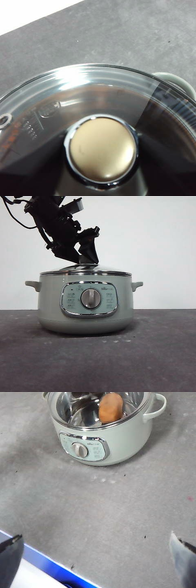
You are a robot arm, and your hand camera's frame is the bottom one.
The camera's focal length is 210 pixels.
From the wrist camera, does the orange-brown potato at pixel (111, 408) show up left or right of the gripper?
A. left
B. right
B

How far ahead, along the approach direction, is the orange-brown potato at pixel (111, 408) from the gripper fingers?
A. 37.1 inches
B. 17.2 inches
B

